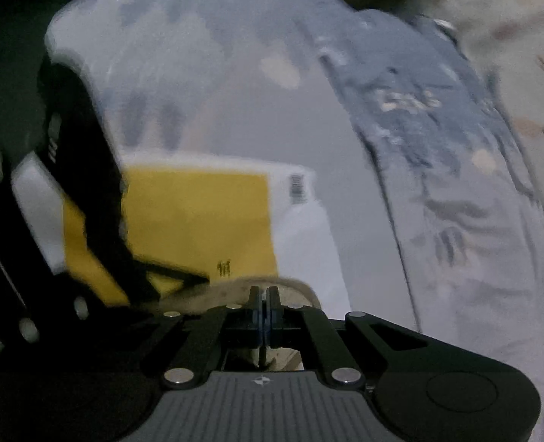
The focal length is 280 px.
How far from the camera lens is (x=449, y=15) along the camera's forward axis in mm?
843

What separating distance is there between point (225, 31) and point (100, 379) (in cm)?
48.2

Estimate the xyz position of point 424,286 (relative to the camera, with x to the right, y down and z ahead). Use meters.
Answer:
(0.277, 0.117, 0.452)

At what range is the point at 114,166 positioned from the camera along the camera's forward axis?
0.136 meters

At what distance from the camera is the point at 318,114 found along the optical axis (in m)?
0.430

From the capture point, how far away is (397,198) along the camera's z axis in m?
0.473

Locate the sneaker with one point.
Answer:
(292, 291)

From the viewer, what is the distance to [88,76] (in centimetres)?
22.6

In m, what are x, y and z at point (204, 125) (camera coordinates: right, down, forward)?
(-0.074, -0.106, 0.296)

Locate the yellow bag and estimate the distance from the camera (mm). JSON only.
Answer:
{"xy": [193, 211], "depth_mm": 244}

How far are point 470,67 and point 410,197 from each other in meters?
0.875

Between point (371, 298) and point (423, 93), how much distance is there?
0.642 meters

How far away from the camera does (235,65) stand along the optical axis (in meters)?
0.362

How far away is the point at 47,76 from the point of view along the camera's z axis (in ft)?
0.296

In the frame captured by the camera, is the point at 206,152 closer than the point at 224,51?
Yes

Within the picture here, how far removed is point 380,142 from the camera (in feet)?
1.681

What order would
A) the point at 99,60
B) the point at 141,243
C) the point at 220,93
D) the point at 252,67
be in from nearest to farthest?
the point at 141,243
the point at 99,60
the point at 220,93
the point at 252,67

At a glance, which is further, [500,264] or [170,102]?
[500,264]

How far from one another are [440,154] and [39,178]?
73.2cm
